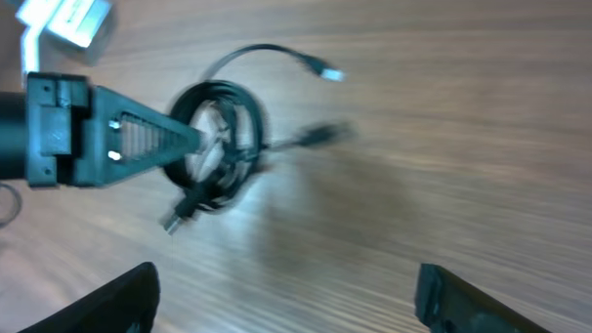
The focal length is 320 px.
the point at <359, 10> distance from viewpoint: 14.7 in
direct distance the point at <241, 133>–the point at <231, 138>: 0.4 in
sensor-to-point at <241, 133> distance: 9.2 in
depth to the point at <230, 149>: 8.9 in
